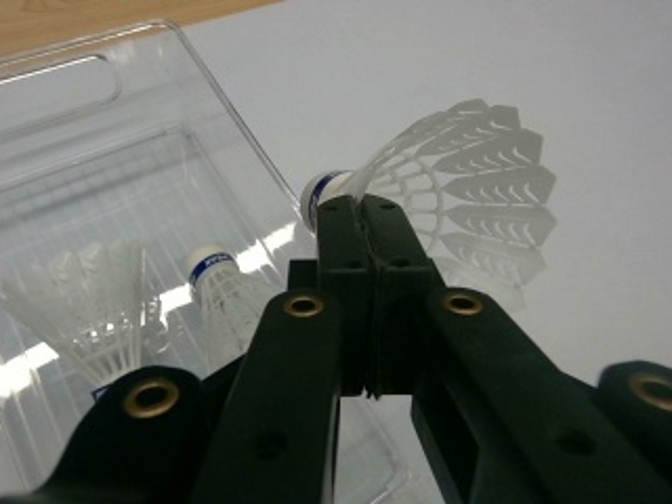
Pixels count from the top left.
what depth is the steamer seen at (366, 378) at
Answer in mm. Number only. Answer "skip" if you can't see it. skip
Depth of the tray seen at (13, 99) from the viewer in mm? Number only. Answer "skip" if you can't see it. 286
